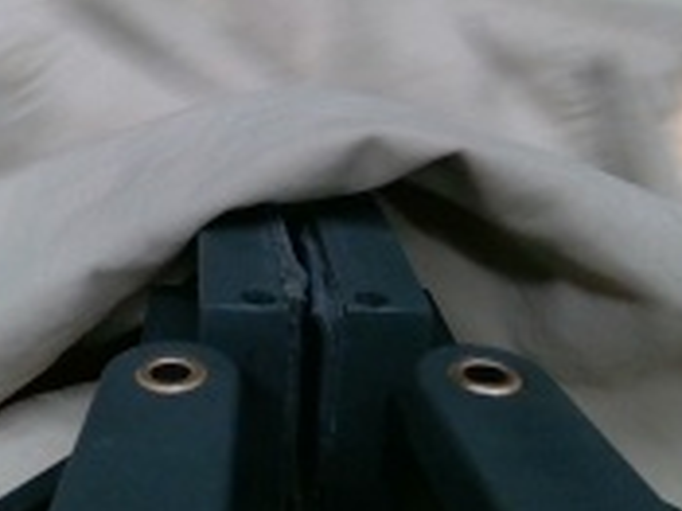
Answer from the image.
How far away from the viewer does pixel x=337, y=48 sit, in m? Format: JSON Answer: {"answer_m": 0.268}
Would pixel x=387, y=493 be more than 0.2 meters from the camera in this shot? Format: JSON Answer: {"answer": false}
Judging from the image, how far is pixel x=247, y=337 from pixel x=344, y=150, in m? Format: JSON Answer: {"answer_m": 0.033}
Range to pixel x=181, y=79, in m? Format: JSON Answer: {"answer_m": 0.250}
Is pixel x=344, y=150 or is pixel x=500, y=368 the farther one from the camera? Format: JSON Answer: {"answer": "pixel x=344, y=150"}
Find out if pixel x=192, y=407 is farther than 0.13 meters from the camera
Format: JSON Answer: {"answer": false}
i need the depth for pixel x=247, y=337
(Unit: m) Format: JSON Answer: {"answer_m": 0.083}
